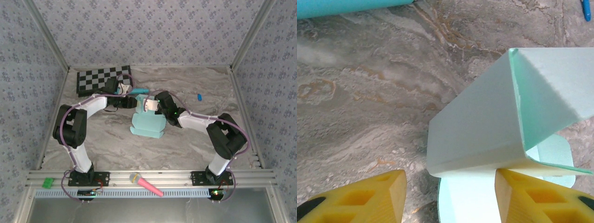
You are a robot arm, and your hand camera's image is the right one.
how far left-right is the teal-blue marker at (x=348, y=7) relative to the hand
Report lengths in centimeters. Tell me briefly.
7 cm left to line up with the teal-blue marker at (x=348, y=7).
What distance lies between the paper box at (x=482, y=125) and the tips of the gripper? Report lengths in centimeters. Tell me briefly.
Estimated at 3 cm.
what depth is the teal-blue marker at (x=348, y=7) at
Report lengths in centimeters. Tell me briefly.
12 cm.
